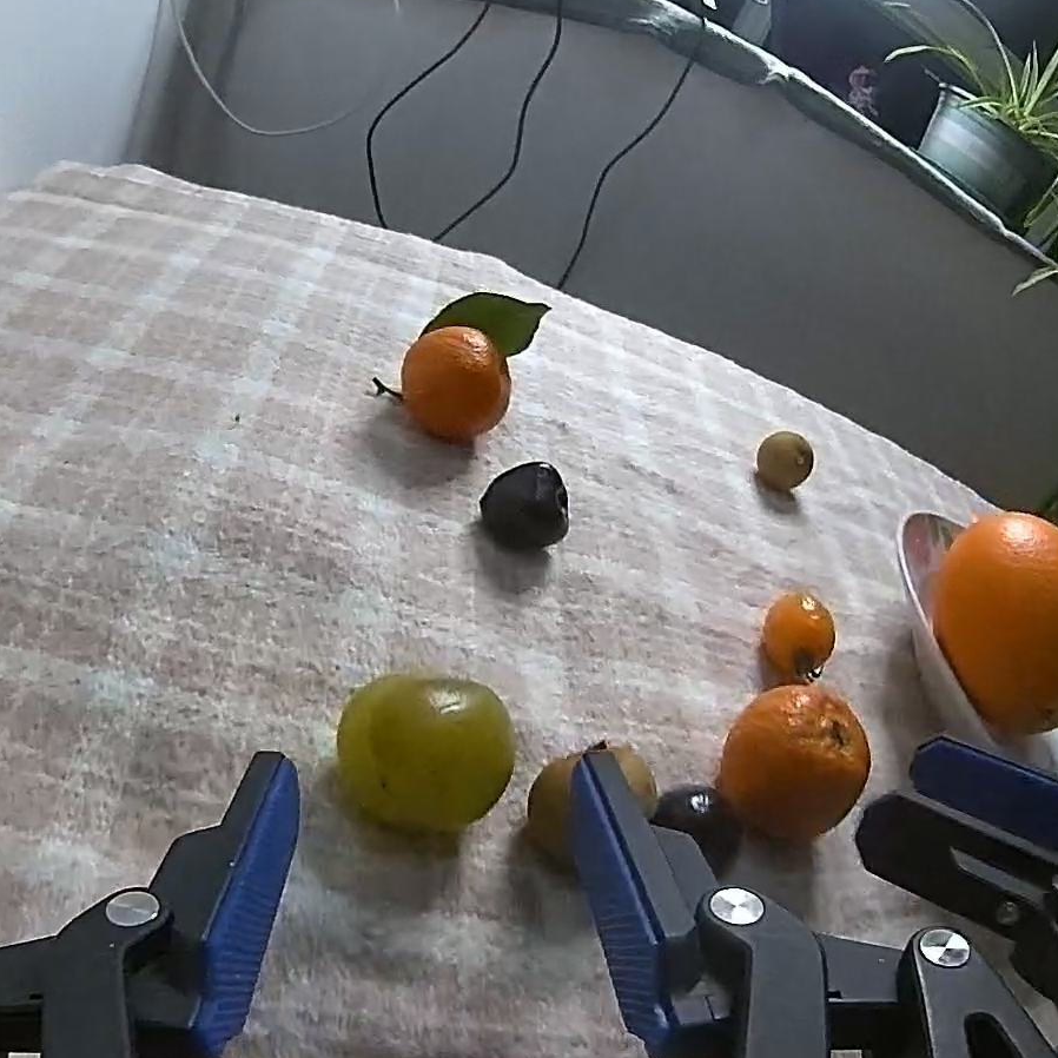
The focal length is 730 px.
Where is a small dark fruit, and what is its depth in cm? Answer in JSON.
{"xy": [523, 504], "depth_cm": 20.4}
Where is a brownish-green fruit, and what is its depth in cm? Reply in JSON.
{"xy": [550, 791], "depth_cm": 14.2}
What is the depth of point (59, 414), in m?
0.18
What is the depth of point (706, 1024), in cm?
6.2
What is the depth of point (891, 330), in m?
0.62
